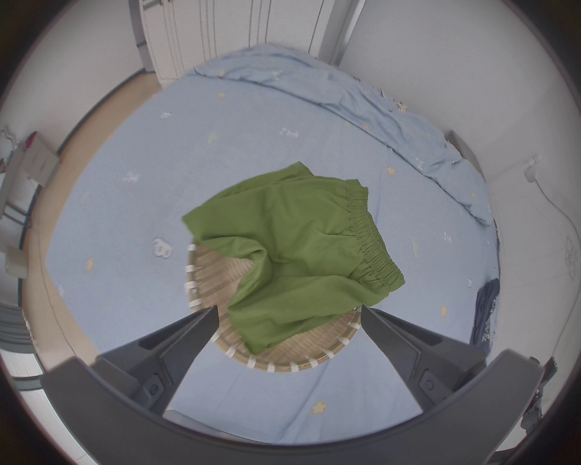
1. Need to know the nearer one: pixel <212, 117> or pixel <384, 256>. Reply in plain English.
For pixel <212, 117> versus pixel <384, 256>, closer to the camera is pixel <384, 256>.
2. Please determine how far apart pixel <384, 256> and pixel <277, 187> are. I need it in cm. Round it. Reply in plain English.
Taking depth into account, pixel <384, 256> and pixel <277, 187> are 19 centimetres apart.
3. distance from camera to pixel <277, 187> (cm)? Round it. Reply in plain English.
The distance from the camera to pixel <277, 187> is 23 centimetres.
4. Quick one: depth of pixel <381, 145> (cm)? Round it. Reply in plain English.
In camera coordinates, pixel <381, 145> has a depth of 45 centimetres.
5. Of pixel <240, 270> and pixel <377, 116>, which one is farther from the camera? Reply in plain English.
Of pixel <377, 116> and pixel <240, 270>, the one sitting further away is pixel <377, 116>.
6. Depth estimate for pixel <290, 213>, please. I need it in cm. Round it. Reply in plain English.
In camera coordinates, pixel <290, 213> has a depth of 23 centimetres.
